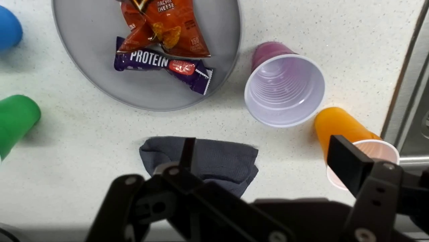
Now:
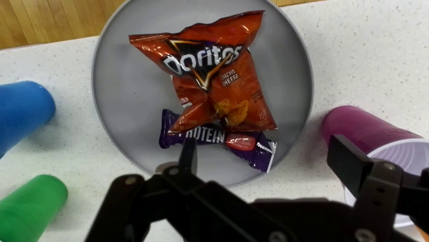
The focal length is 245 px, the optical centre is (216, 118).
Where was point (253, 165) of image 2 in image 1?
[193, 88]
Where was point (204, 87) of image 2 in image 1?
[140, 10]
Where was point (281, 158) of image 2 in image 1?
[218, 84]
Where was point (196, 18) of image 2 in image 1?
out of view
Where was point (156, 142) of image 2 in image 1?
[111, 66]
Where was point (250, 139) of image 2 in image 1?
[190, 65]
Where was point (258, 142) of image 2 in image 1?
[196, 68]
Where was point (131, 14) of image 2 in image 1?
out of view
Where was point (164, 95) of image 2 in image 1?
[117, 23]
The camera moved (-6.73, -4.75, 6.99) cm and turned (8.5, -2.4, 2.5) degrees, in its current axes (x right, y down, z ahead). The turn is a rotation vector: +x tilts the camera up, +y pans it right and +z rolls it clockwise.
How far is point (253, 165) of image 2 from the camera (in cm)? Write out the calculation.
Match in image 1: (193, 88)
Lens distortion: small
With the camera's turn undone = (193, 88) rotated by (-8.5, 2.4, -2.5) degrees = (203, 125)
Shift in x = 203 − 253 = -50 px
Pixels from centre = 203 − 216 = -13 px
Depth = (focal length × move right − pixels from centre × move ahead) / shift = (245 × (-6.73) − (-13) × 6.99) / (-50) = (-1648.85 − (-90.87)) / (-50) = -1557.98 / (-50) = 31.2 cm
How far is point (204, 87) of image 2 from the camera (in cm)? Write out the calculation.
Match in image 1: (140, 10)
Lens distortion: small
With the camera's turn undone = (140, 10) rotated by (-8.5, 2.4, -2.5) degrees = (151, 55)
Shift in x = 151 − 204 = -53 px
Pixels from centre = 151 − 216 = -65 px
Depth = (focal length × move right − pixels from centre × move ahead) / shift = (245 × (-6.73) − (-65) × 6.99) / (-53) = (-1648.85 − (-454.35)) / (-53) = -1194.5 / (-53) = 22.5 cm
